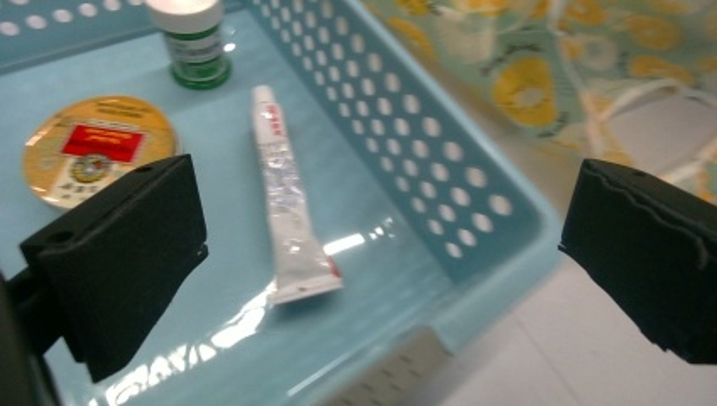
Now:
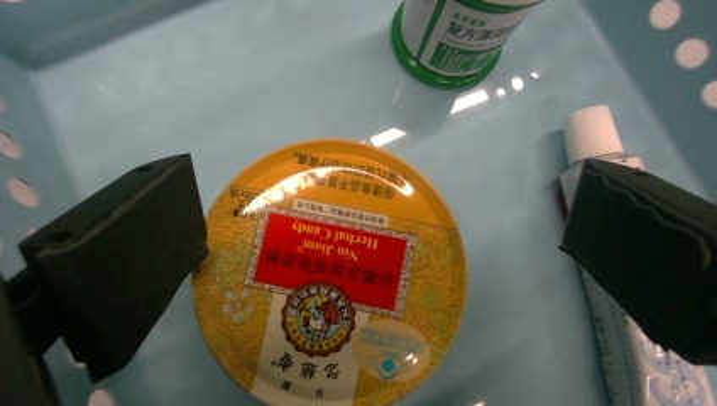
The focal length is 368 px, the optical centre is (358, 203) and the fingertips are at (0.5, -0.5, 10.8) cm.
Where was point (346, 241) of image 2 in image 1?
[114, 135]
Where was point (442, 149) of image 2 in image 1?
[194, 116]
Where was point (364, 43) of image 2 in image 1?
[153, 72]
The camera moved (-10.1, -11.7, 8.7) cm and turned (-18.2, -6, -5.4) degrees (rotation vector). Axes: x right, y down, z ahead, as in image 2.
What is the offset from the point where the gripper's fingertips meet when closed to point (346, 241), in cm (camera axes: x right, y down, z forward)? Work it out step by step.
Match in image 1: (114, 135)
Lens distortion: small
Without the rotation = (114, 135) rotated by (18.2, 6, 5.4) degrees = (153, -13)
Parallax in y = -13 − 241 = -254 px
Pixels from centre = -13 − 203 = -216 px
Depth = (focal length × move down − pixels from centre × move ahead) / parallax = (368 × (-11.7) − (-216) × 8.7) / (-254) = (-4305.6 − (-1879.2)) / (-254) = -2426.4 / (-254) = 9.6 cm
Right of the camera = (x − centre x) × depth / focal length = (346 − 358) × 9.6 / 368 = -0.3 cm
Down from the camera = (y − centre y) × depth / focal length = (241 − 203) × 9.6 / 368 = 1.0 cm
Offset = (right, down, depth) − fingertips = (-0.3, 1.0, 9.6) − (0.5, -0.5, 10.8) = (-0.8, 1.5, -1.2) cm
Would the fingertips close on that exact spot? maybe
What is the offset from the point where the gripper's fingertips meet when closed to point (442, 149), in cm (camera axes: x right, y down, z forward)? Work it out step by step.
Match in image 1: (194, 116)
Lens distortion: small
Without the rotation = (194, 116) rotated by (18.2, 6, 5.4) degrees = (234, -31)
Parallax in x = 234 − 442 = -208 px
Pixels from centre = 234 − 358 = -124 px
Depth = (focal length × move right − pixels from centre × move ahead) / parallax = (368 × (-10.1) − (-124) × 8.7) / (-208) = (-3716.8 − (-1078.8)) / (-208) = -2638 / (-208) = 12.7 cm
Right of the camera = (x − centre x) × depth / focal length = (442 − 358) × 12.7 / 368 = 2.9 cm
Down from the camera = (y − centre y) × depth / focal length = (149 − 203) × 12.7 / 368 = -1.9 cm
Offset = (right, down, depth) − fingertips = (2.9, -1.9, 12.7) − (0.5, -0.5, 10.8) = (2.4, -1.4, 1.9) cm
Would the fingertips close on that exact spot? no
